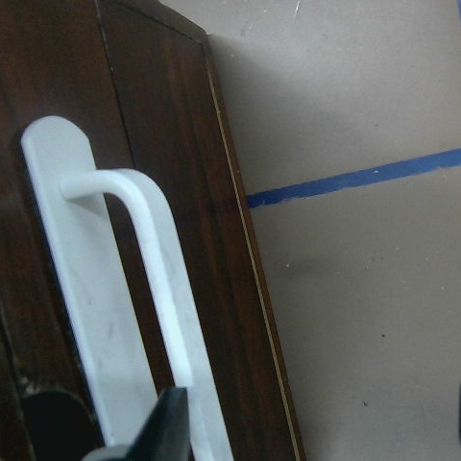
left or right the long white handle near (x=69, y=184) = left
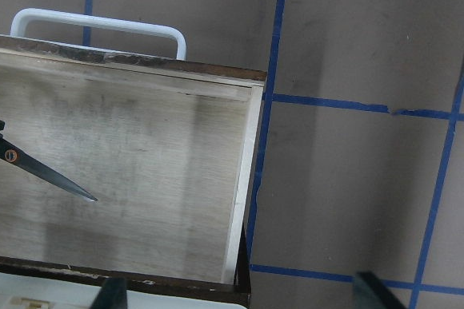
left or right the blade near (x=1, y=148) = left
